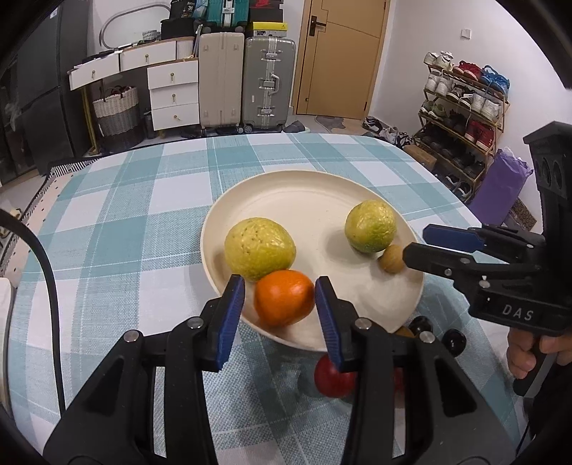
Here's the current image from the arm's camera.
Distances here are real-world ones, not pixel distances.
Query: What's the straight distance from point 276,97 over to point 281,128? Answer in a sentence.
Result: Taking depth into account, point 276,97 and point 281,128 are 0.9 ft apart.
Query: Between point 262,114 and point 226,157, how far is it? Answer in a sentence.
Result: The actual distance between point 226,157 and point 262,114 is close to 4.6 ft.
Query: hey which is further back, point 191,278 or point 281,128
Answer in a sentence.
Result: Of point 191,278 and point 281,128, the more remote from the camera is point 281,128.
